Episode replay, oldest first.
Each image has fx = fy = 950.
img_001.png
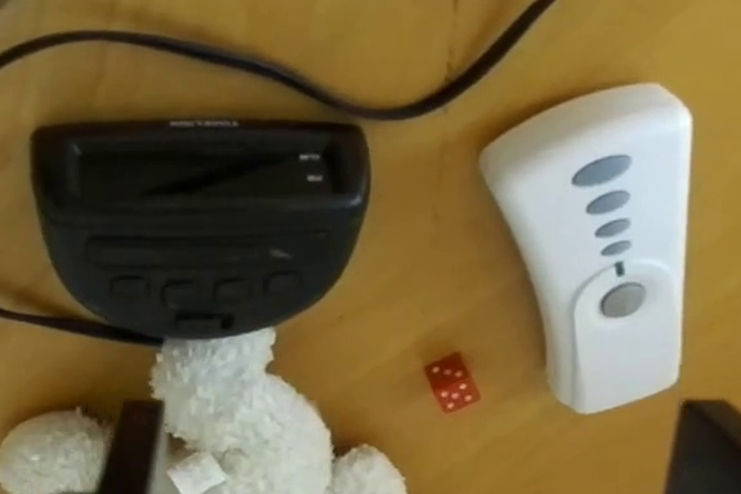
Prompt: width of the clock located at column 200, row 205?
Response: That'd be about 9.1 cm.

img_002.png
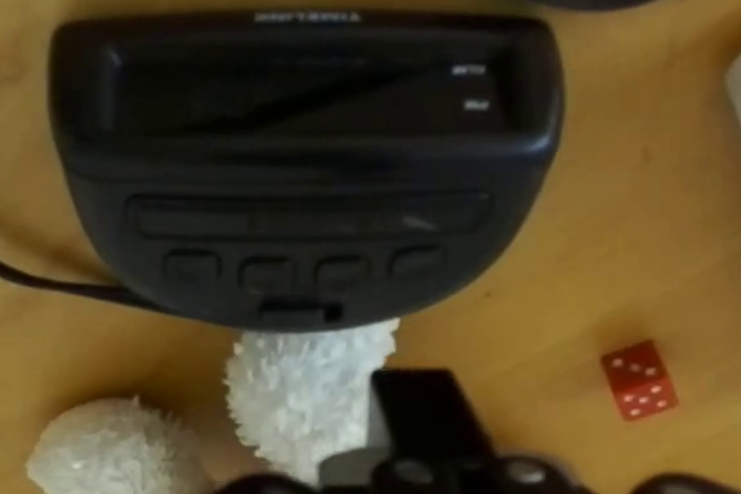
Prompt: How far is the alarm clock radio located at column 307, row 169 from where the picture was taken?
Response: Estimated at 17.2 cm.

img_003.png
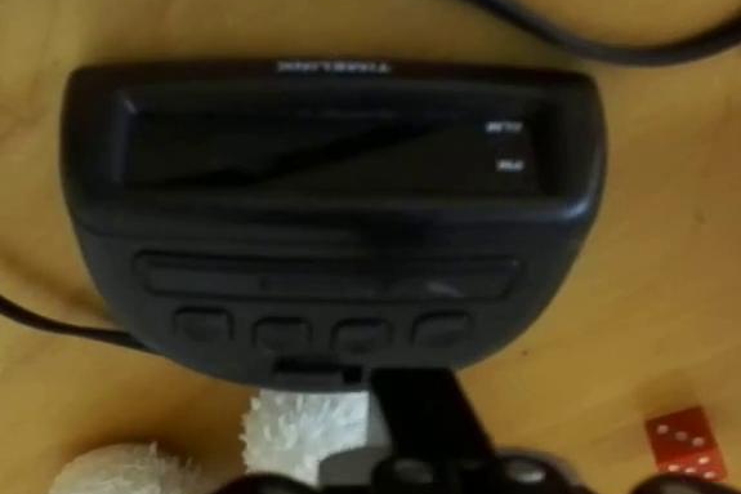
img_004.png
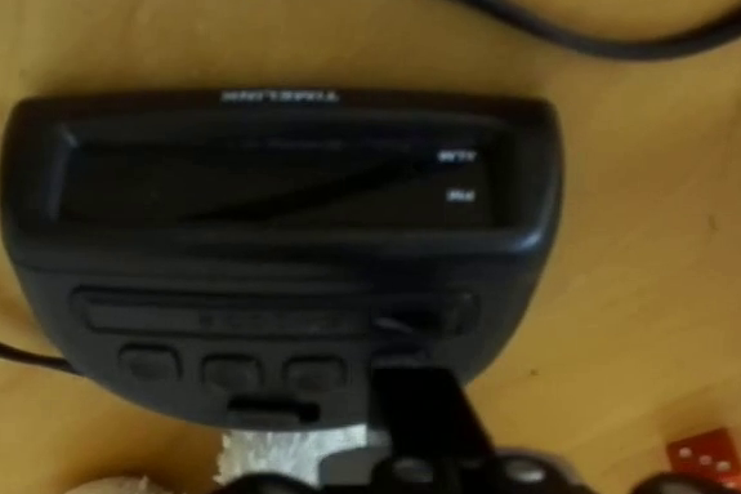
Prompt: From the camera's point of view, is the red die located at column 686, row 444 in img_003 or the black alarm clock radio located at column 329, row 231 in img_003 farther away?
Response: The red die is further.

